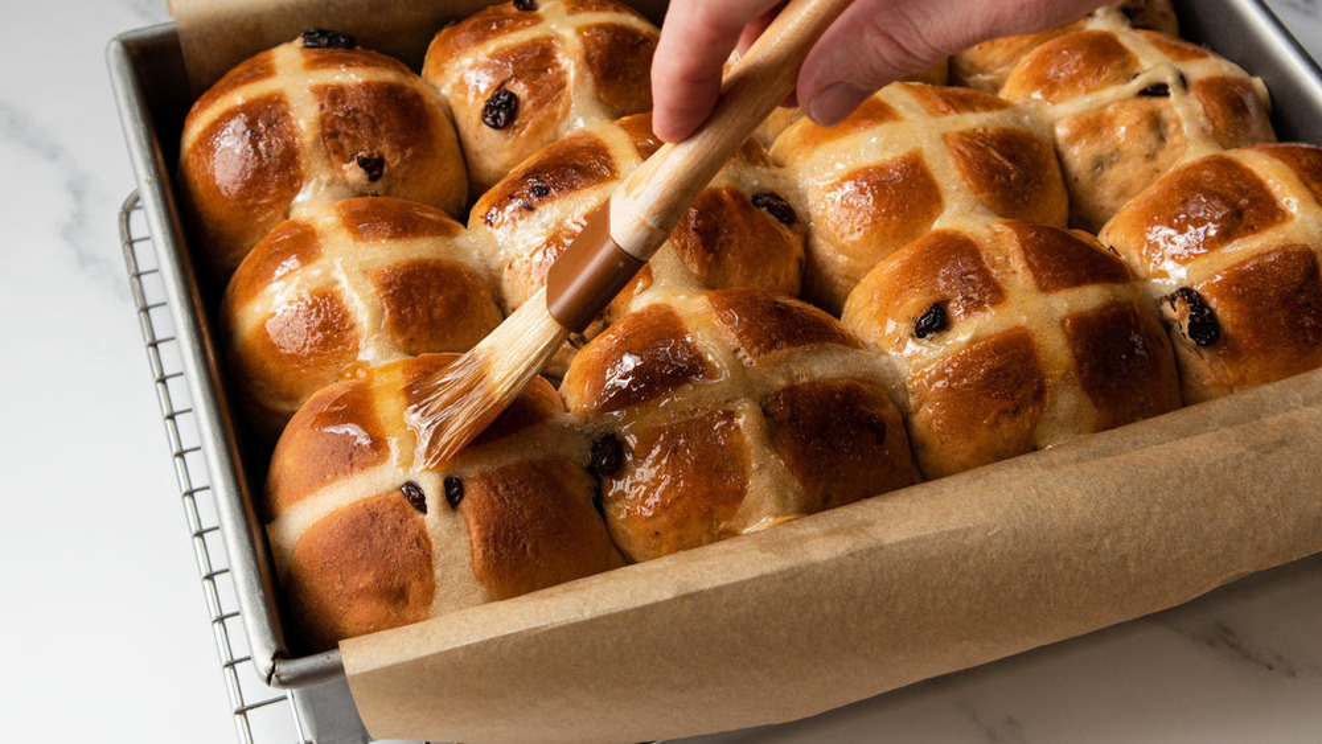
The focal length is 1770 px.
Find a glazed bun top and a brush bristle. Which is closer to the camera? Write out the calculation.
Glazed bun top: at (914, 176), depth ≈ 44.4 cm
Brush bristle: at (484, 382), depth ≈ 37.5 cm
Depths: 37.5 < 44.4
Answer: brush bristle
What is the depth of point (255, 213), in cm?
44.2
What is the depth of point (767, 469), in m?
0.39
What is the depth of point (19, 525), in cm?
45.7
